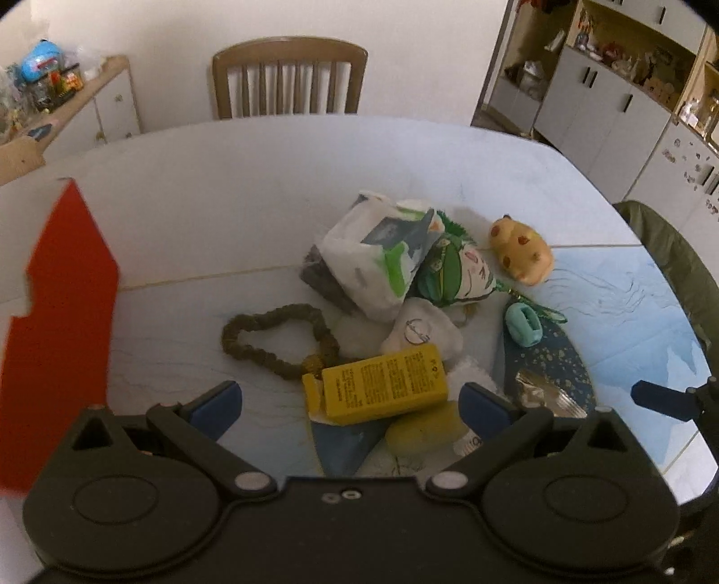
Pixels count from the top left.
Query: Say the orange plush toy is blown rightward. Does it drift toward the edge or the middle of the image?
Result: The edge
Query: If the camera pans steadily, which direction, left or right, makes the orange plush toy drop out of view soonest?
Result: Left
